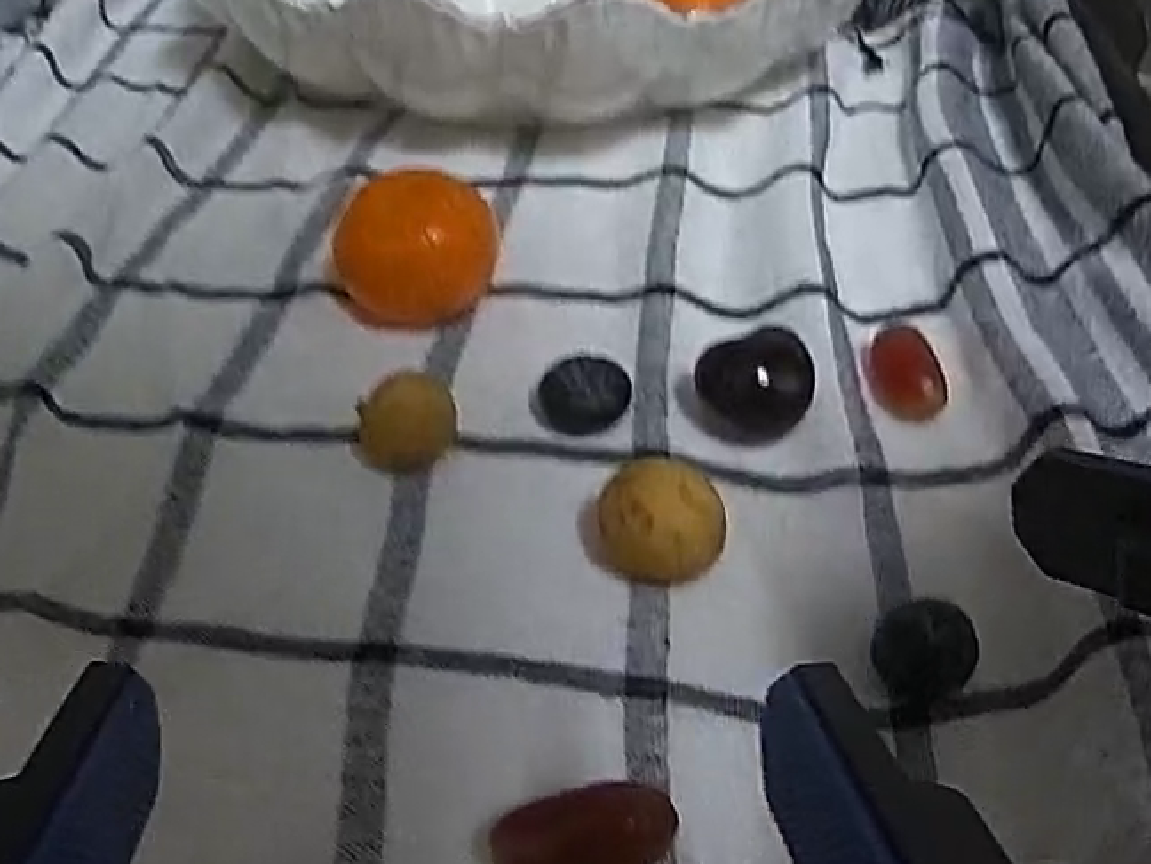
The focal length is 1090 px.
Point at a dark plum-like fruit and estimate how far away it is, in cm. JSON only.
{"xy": [754, 379], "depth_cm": 24.7}
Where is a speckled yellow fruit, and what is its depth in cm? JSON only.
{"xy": [659, 521], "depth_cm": 21.6}
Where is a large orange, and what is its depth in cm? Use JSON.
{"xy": [412, 248], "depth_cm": 27.9}
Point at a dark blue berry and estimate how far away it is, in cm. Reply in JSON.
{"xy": [585, 395], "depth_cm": 25.7}
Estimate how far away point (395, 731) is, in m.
0.204
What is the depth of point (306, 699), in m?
0.210
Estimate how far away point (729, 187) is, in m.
0.344
